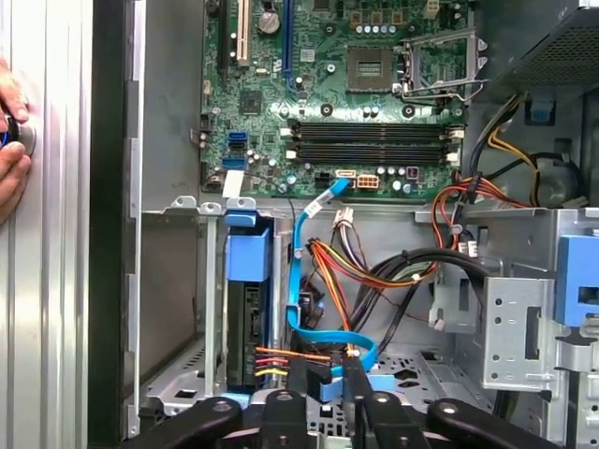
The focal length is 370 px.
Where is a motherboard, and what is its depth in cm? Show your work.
Pixel: (323, 91)
Edge pixels: (203, 93), (466, 102)
Apparent size = √((466 - 203)² + (102 - 93)²) = 263 px
Actual size ≈ 24.6 cm
Depth = focal length × actual size / apparent size = 370 × 24.6 / 263 = 34.6 cm
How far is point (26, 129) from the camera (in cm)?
38.6
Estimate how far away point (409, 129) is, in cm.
33.7
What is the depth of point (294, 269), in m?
0.29
